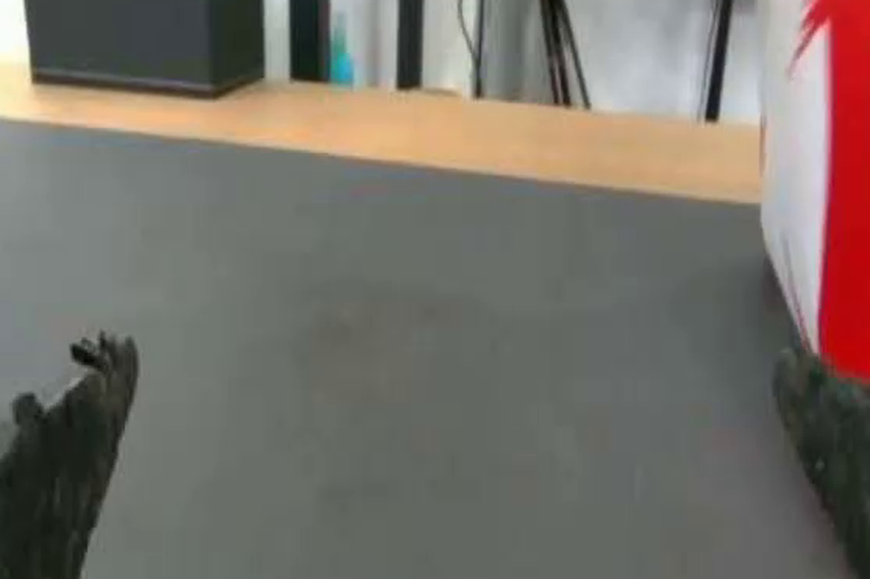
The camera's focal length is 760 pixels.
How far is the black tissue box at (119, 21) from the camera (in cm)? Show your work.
True span ≈ 23.0 cm
Opposite edges: (27, 19), (263, 25)
Apparent span = sqrt((263 - 27)^2 + (25 - 19)^2) = 236 px
Depth = focal length * true span / apparent span = 760 * 23.0 / 236 = 74.1 cm
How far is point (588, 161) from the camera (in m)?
0.61
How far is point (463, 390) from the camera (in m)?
0.33
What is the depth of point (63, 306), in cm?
37.9
